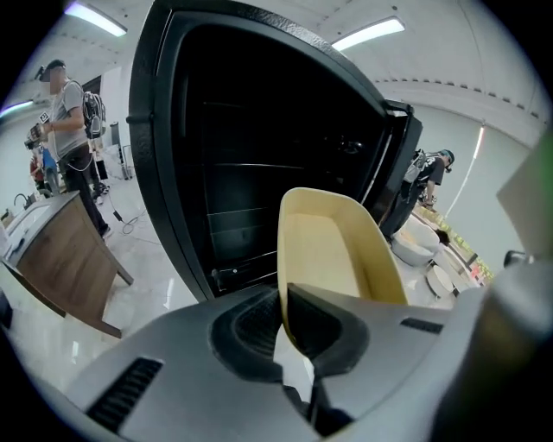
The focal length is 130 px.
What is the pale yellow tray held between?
The gripper's black fingers
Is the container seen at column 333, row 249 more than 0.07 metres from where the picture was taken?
Yes
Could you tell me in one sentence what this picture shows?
A gripper holds a pale yellow tray in front of an open black cabinet in a bright white room, with people wearing backpacks standing on either side.
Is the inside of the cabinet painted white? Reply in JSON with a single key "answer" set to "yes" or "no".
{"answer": "no"}
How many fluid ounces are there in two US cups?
16 fluid ounces
